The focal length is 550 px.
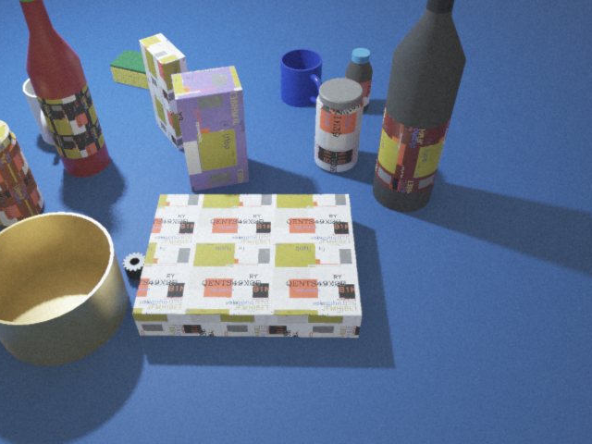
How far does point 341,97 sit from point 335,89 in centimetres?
2.3

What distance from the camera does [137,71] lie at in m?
1.03

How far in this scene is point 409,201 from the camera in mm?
813

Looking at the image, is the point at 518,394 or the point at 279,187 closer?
the point at 518,394

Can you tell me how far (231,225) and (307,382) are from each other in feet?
0.76

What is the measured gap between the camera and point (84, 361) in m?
0.65

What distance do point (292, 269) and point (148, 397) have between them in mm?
229

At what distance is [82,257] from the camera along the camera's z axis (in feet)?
2.46

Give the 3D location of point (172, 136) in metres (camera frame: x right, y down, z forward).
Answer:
(-0.211, -0.146, 0.923)

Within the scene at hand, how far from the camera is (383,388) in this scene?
0.64 metres

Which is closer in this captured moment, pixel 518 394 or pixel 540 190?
pixel 518 394

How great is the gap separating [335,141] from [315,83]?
6.77 inches

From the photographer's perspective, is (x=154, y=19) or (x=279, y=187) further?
(x=154, y=19)

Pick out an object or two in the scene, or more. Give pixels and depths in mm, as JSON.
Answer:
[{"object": "box", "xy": [161, 84], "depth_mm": 854}, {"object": "jar", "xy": [338, 124], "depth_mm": 815}]

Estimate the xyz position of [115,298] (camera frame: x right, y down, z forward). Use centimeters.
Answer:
(-22.1, 9.3, 65.7)

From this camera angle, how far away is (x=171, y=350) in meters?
0.66

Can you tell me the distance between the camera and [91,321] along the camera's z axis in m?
0.62

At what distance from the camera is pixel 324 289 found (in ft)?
2.20
